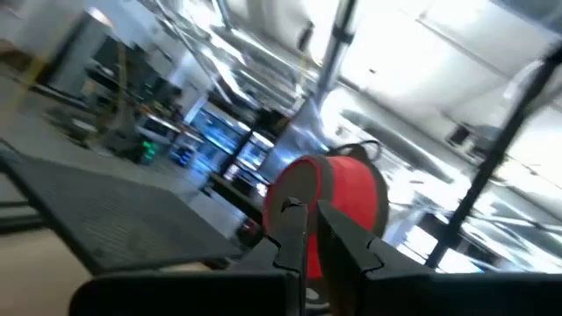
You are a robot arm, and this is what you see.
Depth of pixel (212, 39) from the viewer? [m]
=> 5.147 m
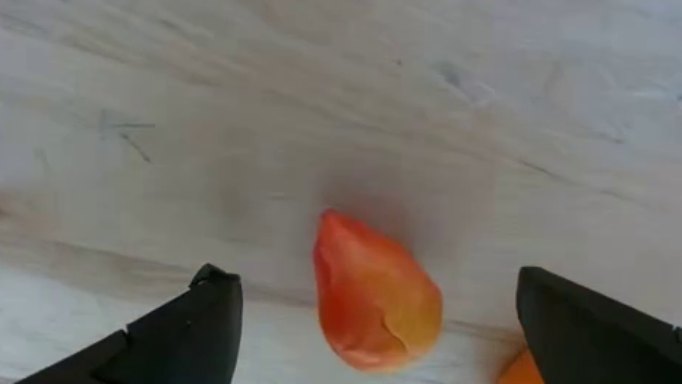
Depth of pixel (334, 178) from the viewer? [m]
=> 0.107 m
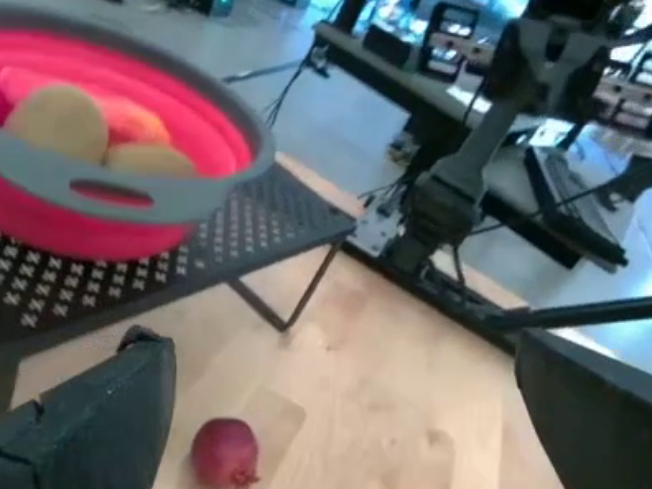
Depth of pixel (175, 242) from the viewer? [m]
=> 0.319 m
